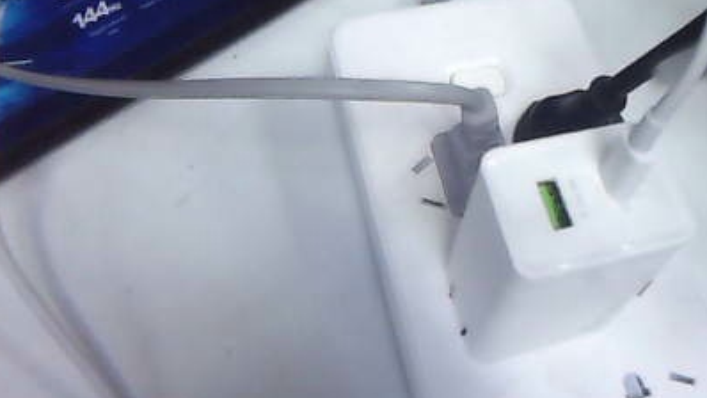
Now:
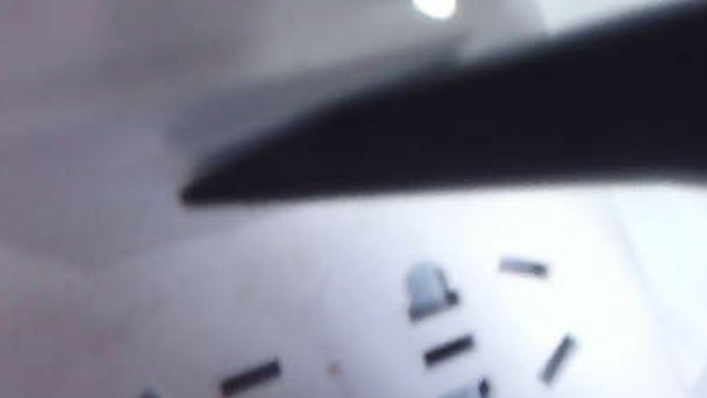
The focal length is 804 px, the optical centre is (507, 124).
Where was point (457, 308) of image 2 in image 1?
[649, 397]
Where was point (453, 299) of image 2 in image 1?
[647, 393]
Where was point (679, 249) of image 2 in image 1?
out of view
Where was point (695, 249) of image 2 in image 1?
out of view
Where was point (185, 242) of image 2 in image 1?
[529, 355]
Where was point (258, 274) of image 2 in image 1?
[560, 373]
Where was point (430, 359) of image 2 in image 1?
out of view
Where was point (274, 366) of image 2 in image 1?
out of view
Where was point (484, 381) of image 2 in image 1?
out of view
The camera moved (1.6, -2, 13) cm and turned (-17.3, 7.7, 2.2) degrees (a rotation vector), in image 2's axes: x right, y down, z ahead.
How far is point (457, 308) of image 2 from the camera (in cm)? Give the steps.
Same point in image 1: (649, 397)
Lens distortion: small
With the camera's turn undone = (649, 397) rotated by (17.3, -7.7, -2.2) degrees = (539, 139)
Parallax in y = 139 - 308 = -169 px
Pixels from centre = 139 - 124 = 15 px
Depth = (focal length * move down - pixels from centre * move ahead) / parallax = (804 * (-2) - 15 * 13) / (-169) = (-1608 - 195) / (-169) = -1803 / (-169) = 10.7 cm
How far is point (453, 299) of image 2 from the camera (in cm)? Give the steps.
Same point in image 1: (647, 393)
Lens distortion: small
With the camera's turn undone = (647, 393) rotated by (17.3, -7.7, -2.2) degrees = (538, 136)
Parallax in y = 136 - 299 = -163 px
Pixels from centre = 136 - 124 = 12 px
Depth = (focal length * move down - pixels from centre * move ahead) / parallax = (804 * (-2) - 12 * 13) / (-163) = (-1608 - 156) / (-163) = -1764 / (-163) = 10.8 cm
